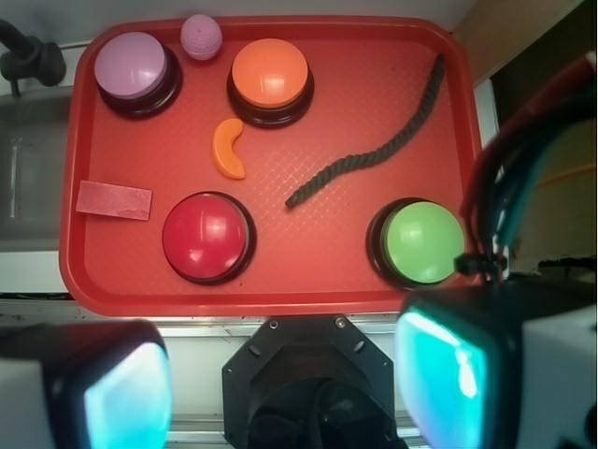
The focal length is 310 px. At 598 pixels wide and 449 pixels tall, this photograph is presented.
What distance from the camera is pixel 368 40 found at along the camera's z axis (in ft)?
1.05

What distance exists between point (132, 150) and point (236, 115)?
0.356ft

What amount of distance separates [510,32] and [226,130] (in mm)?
270

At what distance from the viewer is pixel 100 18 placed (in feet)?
0.97

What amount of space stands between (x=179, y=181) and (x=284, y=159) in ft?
0.34

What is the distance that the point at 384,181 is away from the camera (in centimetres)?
30.4

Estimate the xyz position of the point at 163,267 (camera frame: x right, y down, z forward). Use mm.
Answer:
(-113, 37, 289)

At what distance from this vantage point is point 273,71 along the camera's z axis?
280mm

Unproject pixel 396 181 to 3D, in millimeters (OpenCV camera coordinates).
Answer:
(112, -47, 305)

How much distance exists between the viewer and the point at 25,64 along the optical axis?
27.7 centimetres

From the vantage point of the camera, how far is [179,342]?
0.939 ft

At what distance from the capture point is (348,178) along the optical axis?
0.995ft

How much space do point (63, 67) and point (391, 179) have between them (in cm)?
36.1

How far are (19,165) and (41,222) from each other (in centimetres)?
6.8

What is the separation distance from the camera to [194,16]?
0.29 m

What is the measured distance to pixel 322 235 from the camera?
0.975 feet

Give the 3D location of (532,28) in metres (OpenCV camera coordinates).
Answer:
(0.200, -0.161, 0.219)

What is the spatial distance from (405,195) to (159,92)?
0.847 ft
